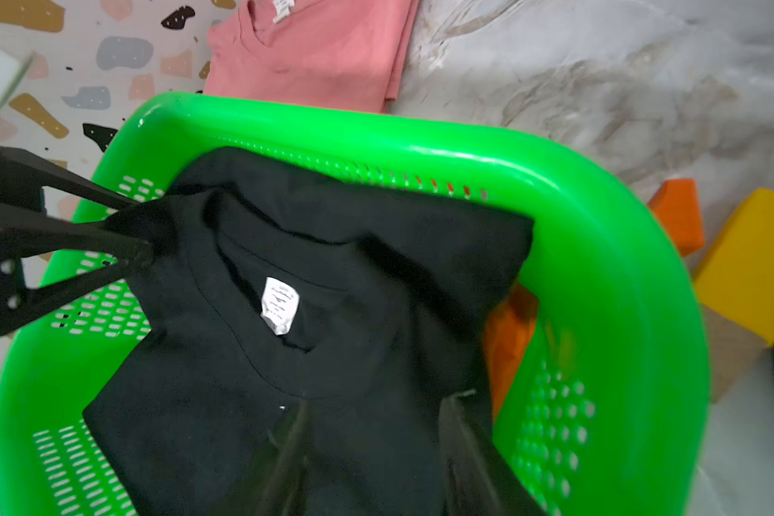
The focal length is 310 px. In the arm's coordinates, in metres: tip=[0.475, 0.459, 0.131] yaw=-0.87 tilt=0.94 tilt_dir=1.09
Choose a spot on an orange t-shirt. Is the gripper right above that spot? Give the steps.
Orange t-shirt: pixel (511, 337)
Going straight down, the gripper lands at: (460, 394)
Gap right in the image ≈ 0.033 m
Gap up in the image ≈ 0.027 m
Image right, in the arm's axes = (cos(yaw), sin(yaw)) = (cos(-0.87), sin(-0.87)) = (0.645, -0.764)
Image up, in the arm's axes = (-sin(yaw), cos(yaw)) = (0.764, 0.645)
Move = gap right * image right + gap up * image up = 0.033 * (0.645, -0.764) + 0.027 * (0.764, 0.645) = (0.042, -0.008) m
New position = tip + move = (0.475, 0.459) + (0.042, -0.008) = (0.517, 0.451) m
Distance to move = sqrt(0.042^2 + (-0.008)^2) = 0.043 m
Lined up (within 0.02 m)? 0.043 >= 0.02, so no
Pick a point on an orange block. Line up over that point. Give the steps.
Orange block: pixel (679, 213)
Going straight down, the gripper lands at: (460, 394)
Gap right in the image ≈ 0.111 m
Gap up in the image ≈ 0.073 m
Image right, in the arm's axes = (cos(yaw), sin(yaw)) = (cos(-0.87), sin(-0.87)) = (0.645, -0.764)
Image up, in the arm's axes = (-sin(yaw), cos(yaw)) = (0.764, 0.645)
Move = gap right * image right + gap up * image up = 0.111 * (0.645, -0.764) + 0.073 * (0.764, 0.645) = (0.127, -0.038) m
New position = tip + move = (0.475, 0.459) + (0.127, -0.038) = (0.602, 0.421) m
Distance to move = sqrt(0.127^2 + (-0.038)^2) = 0.133 m
Lined up already (within 0.02 m)? 0.133 >= 0.02, so no
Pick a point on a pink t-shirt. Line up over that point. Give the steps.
Pink t-shirt: pixel (320, 54)
Going straight down, the gripper lands at: (460, 394)
Gap right in the image ≈ -0.101 m
Gap up in the image ≈ 0.275 m
Image right, in the arm's axes = (cos(yaw), sin(yaw)) = (cos(-0.87), sin(-0.87)) = (0.645, -0.764)
Image up, in the arm's axes = (-sin(yaw), cos(yaw)) = (0.764, 0.645)
Move = gap right * image right + gap up * image up = -0.101 * (0.645, -0.764) + 0.275 * (0.764, 0.645) = (0.145, 0.255) m
New position = tip + move = (0.475, 0.459) + (0.145, 0.255) = (0.620, 0.714) m
Distance to move = sqrt(0.145^2 + 0.255^2) = 0.293 m
Lined up already (within 0.02 m)? 0.293 >= 0.02, so no
